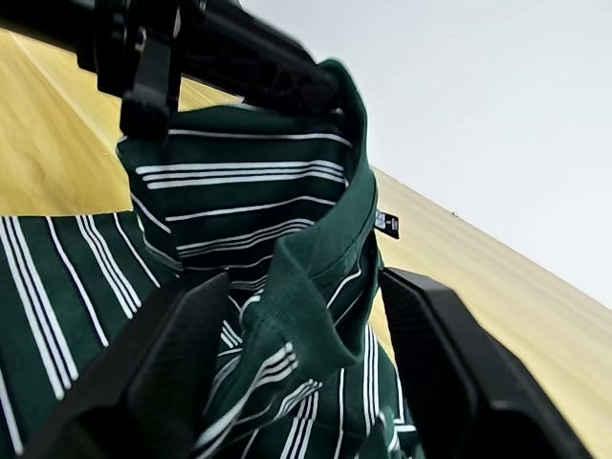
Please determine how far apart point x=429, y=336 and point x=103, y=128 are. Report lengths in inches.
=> 16.0
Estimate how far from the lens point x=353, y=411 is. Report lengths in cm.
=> 15.7
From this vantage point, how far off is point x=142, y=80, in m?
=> 0.103
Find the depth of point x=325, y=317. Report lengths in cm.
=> 9.6
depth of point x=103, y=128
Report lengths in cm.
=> 33.5
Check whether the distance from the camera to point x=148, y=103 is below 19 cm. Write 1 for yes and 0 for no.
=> 1
